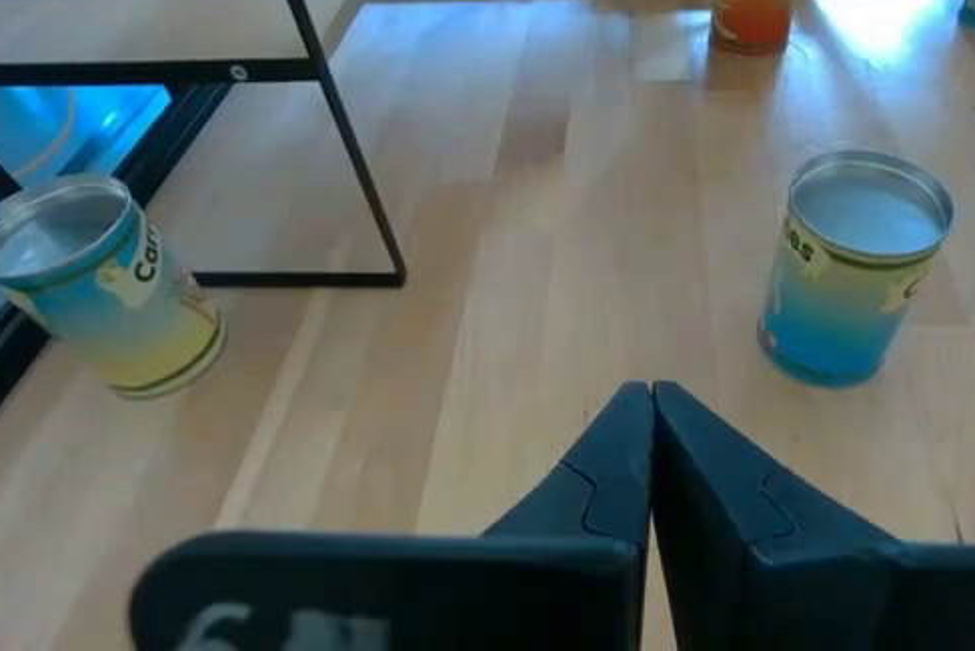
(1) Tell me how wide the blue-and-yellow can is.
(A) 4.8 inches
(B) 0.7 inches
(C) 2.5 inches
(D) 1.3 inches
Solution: C
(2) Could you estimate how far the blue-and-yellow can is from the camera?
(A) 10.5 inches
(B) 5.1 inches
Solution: A
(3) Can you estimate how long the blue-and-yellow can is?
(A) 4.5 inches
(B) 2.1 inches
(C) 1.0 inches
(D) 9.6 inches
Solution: A
